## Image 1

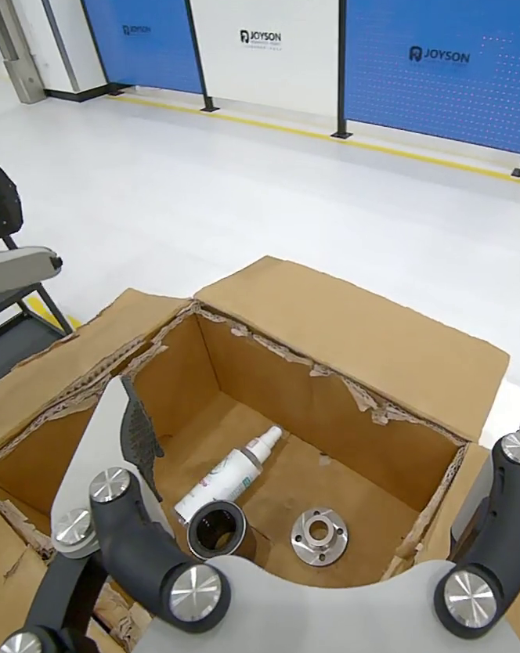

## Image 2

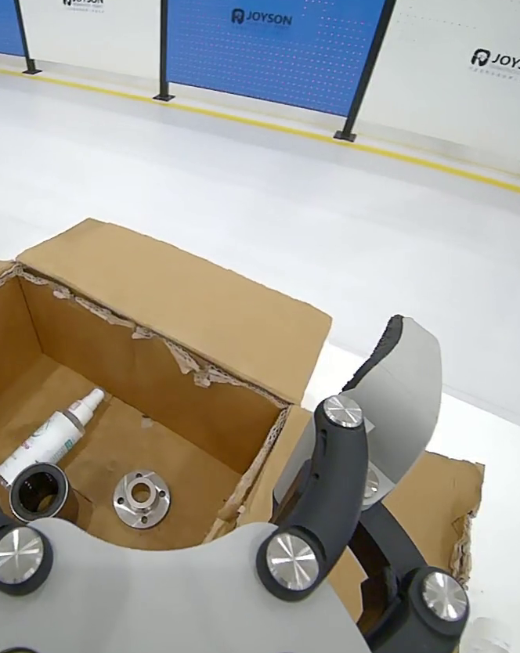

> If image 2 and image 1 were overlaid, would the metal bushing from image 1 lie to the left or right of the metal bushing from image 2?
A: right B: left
A: right
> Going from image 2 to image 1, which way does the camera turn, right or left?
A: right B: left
B: left
